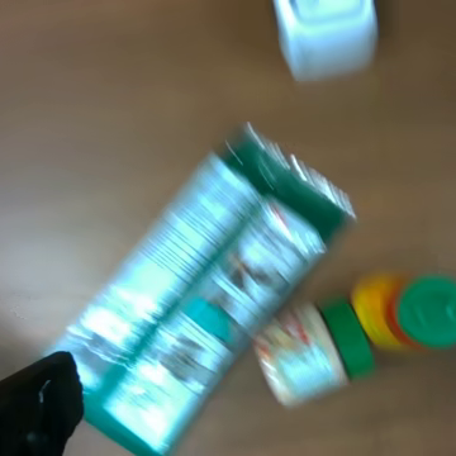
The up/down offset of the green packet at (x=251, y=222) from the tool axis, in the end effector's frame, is 3.7 in down.
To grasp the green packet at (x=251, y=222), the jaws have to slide left.
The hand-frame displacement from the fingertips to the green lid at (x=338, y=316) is 1.8 in to the right, 5.1 in down and 7.3 in forward.
